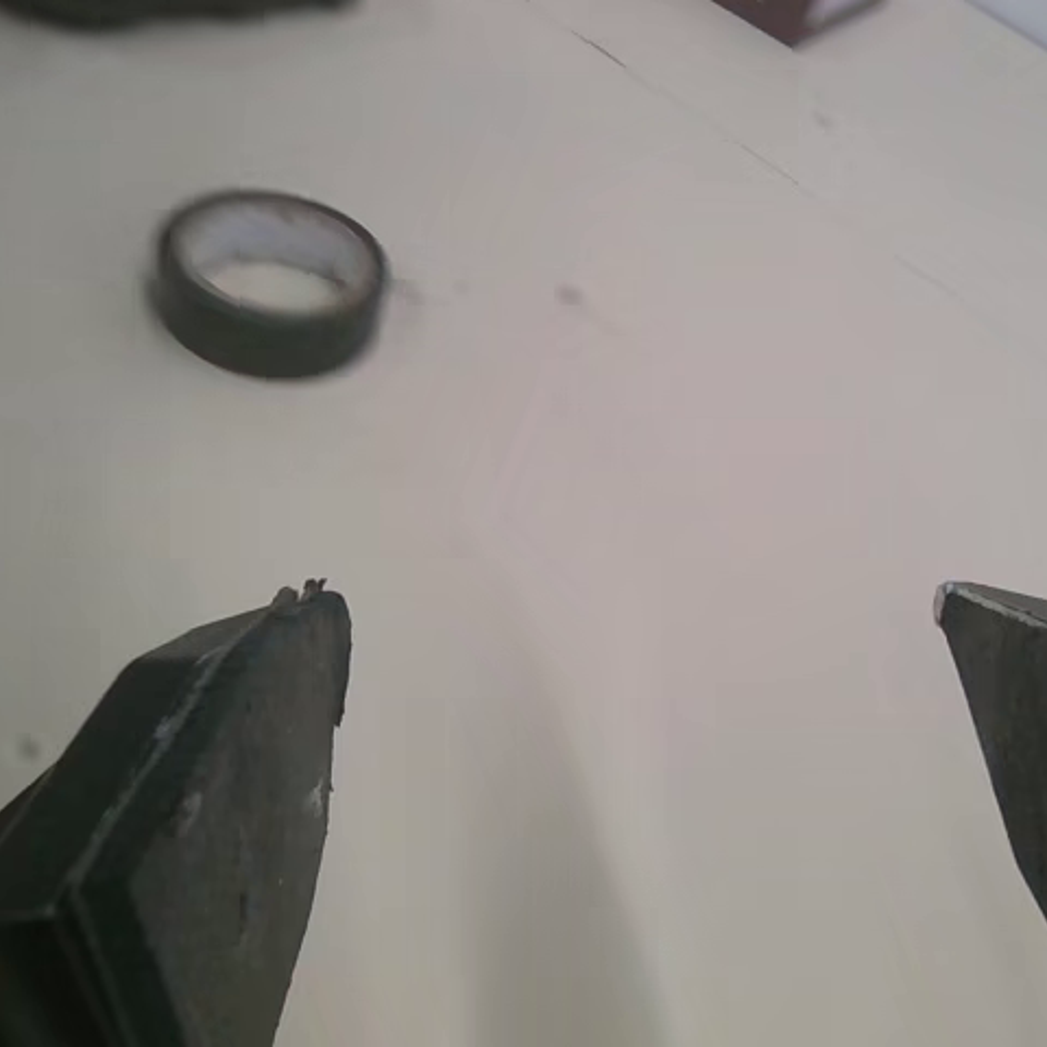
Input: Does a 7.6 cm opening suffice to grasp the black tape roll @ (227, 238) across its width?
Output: yes
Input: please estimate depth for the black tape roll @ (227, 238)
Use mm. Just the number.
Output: 201
